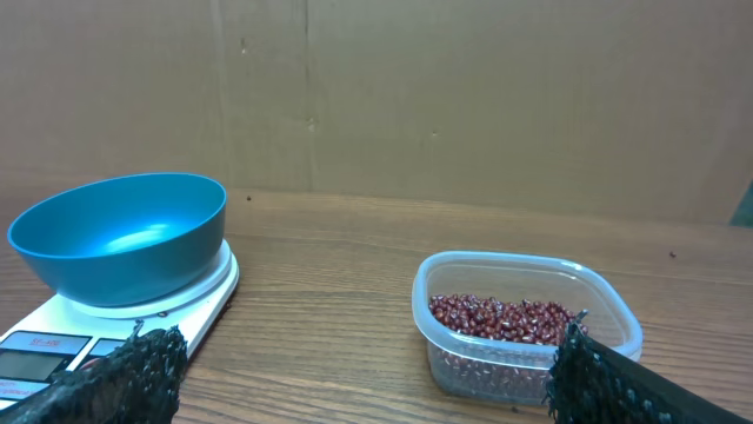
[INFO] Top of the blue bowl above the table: 10.3 cm
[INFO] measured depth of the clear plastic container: 26.6 cm
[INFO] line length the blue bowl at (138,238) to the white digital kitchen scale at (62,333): 11.7 cm
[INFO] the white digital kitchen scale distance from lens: 31.0 cm
